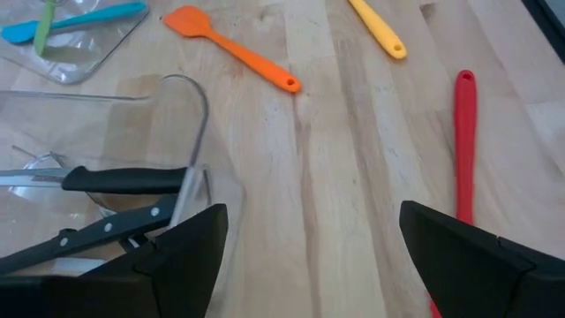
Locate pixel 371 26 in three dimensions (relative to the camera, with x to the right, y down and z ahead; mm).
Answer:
(84, -132, 277)

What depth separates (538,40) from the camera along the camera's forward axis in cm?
24.7

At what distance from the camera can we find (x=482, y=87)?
0.772ft

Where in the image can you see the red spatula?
(463, 140)

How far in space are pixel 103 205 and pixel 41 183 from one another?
0.05 m

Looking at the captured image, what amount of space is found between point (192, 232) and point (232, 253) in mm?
135

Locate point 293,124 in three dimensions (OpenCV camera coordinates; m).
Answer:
(0.007, -0.032, 0.248)

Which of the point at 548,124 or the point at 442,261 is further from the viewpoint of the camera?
the point at 548,124

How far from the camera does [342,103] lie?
0.25m

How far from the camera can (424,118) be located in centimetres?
23.1

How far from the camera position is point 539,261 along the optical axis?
0.06 meters

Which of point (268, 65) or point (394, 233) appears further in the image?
point (268, 65)

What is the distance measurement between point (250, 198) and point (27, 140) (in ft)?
0.82

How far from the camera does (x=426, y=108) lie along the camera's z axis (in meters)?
0.23

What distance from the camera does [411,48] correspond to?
0.27 m

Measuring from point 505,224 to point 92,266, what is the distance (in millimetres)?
300

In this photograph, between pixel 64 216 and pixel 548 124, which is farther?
pixel 64 216

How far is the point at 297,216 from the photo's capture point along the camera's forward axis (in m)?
0.21
